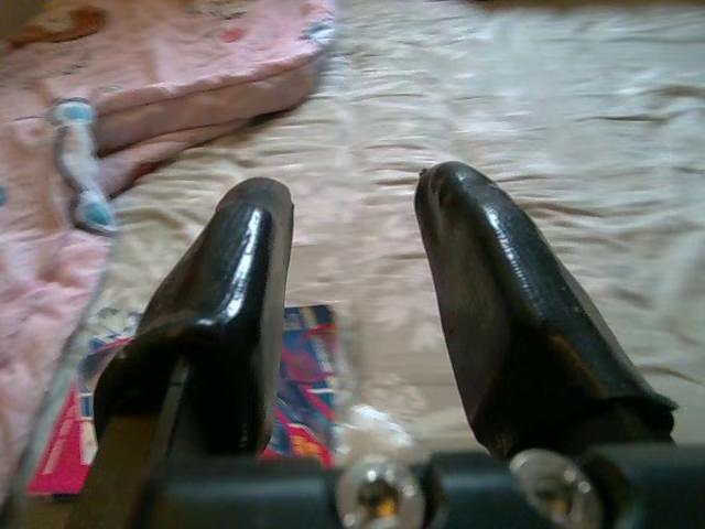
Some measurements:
How far apart are the point at (650,279) and the book at (303,386) in real space, point to point (cm)? Number only. 33
How much distance separates the camera from the book at (303,386) (cm)? Number only. 33
How far do you reckon the point at (421,135) is from the point at (336,392) (cm)? Number only. 39
If I'm looking through this camera, how far away is the point at (650,279) (cm)? Number only. 41
which is nearer, the point at (80,238) or the point at (421,135) point at (80,238)
